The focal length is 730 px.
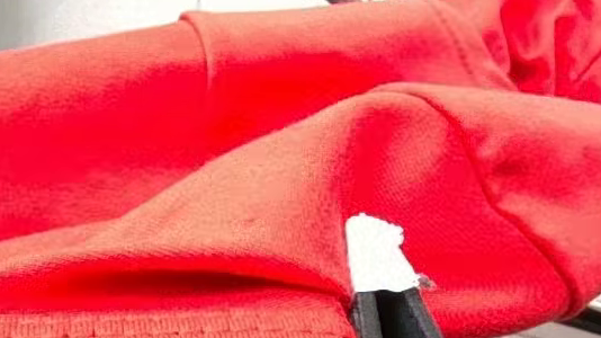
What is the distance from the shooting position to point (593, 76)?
411mm

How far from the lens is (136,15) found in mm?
1234

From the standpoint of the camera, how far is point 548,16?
411 mm

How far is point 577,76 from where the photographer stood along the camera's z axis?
407mm
